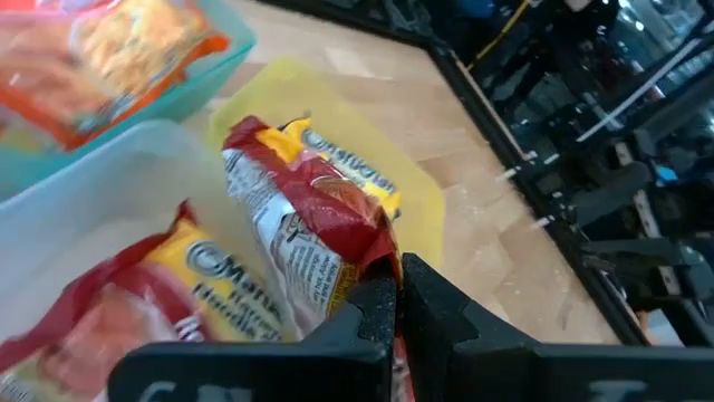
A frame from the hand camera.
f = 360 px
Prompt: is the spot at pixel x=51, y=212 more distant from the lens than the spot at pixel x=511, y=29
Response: no

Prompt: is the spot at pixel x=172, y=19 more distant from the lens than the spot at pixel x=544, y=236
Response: no

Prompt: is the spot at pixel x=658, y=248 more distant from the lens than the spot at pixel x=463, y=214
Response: no

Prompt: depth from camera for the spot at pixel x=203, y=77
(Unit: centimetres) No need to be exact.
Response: 23

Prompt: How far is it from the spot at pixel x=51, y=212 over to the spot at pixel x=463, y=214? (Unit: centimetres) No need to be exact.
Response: 43

